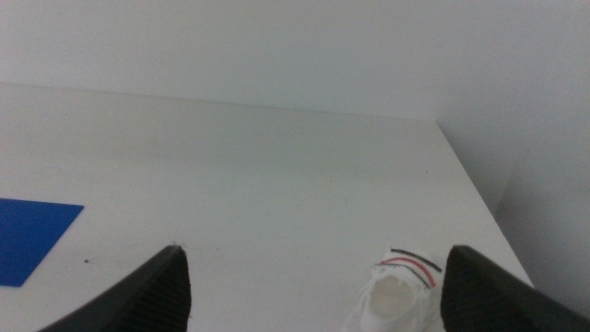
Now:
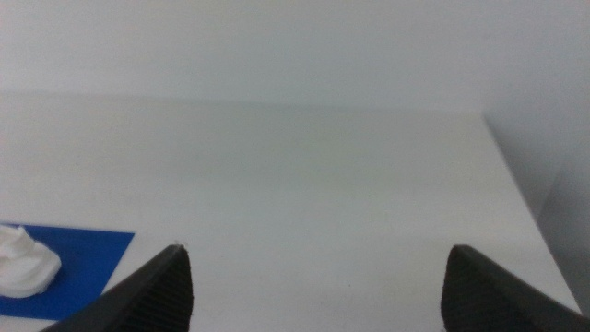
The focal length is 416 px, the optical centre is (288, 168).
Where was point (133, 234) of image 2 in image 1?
[82, 207]
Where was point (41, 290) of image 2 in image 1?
out of view
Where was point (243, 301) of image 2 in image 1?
[197, 266]
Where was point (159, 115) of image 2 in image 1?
[118, 104]
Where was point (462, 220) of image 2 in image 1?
[419, 199]
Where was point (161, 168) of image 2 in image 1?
[117, 149]
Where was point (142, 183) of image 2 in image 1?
[96, 161]
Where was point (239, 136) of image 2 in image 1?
[200, 124]
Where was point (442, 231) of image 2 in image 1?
[399, 207]
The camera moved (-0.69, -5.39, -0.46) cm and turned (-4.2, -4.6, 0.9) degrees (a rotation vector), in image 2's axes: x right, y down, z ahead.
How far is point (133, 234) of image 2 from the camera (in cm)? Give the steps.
Same point in image 1: (82, 207)
Lens distortion: small
Corrected for the turn = (82, 207) rotated by (4.2, 4.6, -0.9) degrees = (123, 178)
Shift in y = 178 - 234 = -56 px
Pixels from centre = 178 - 168 = 10 px
Depth = (focal length * move down - pixels from centre * move ahead) / shift = (416 * (-5.39) - 10 * (-0.46)) / (-56) = (-2242.24 - (-4.6)) / (-56) = -2237.64 / (-56) = 40.0 cm
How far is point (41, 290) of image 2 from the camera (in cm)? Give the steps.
Same point in image 1: out of view, so can't triangulate
Depth by eye ~ 33.8 cm
